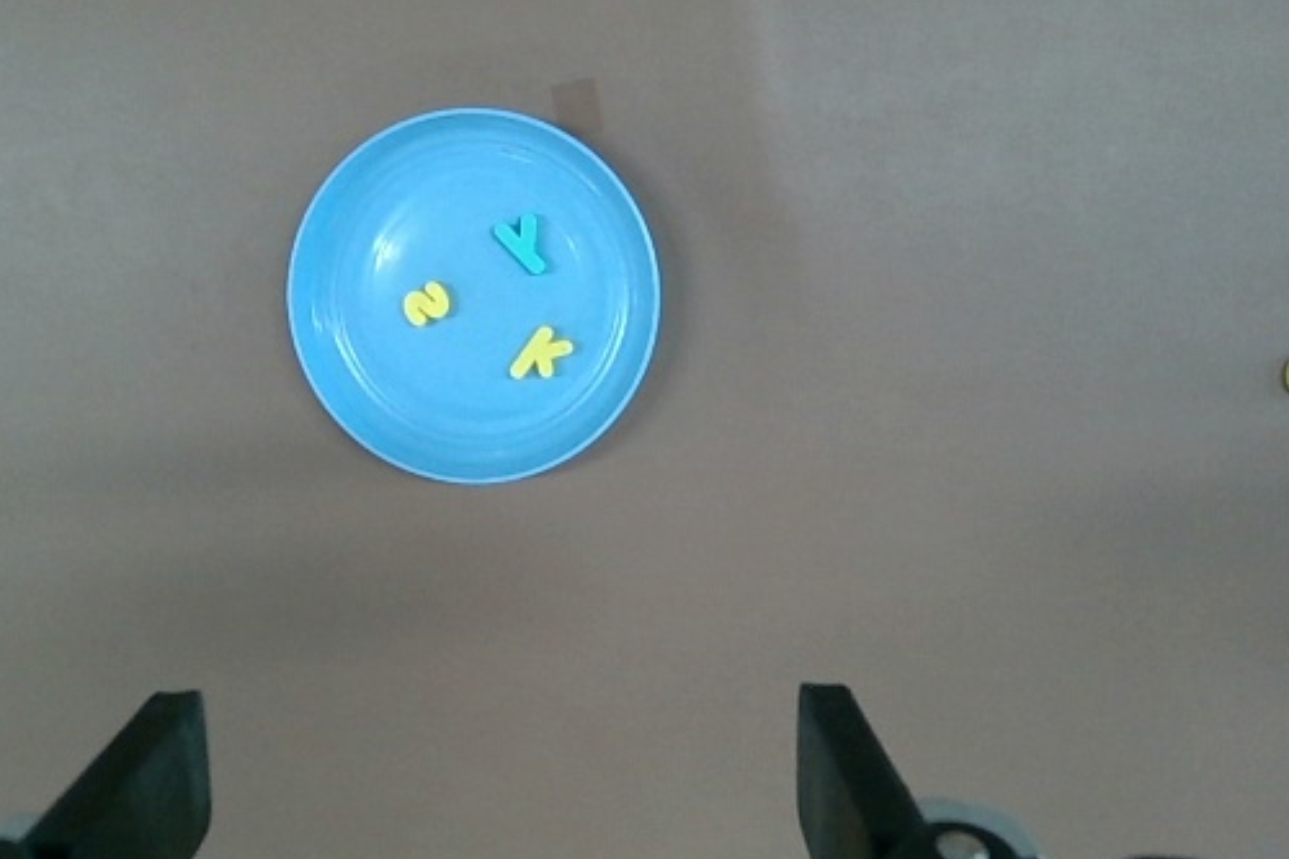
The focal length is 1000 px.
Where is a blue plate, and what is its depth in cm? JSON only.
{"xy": [367, 408], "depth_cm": 54.7}
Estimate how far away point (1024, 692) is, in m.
0.552
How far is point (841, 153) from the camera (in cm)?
53.7
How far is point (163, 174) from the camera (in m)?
0.557
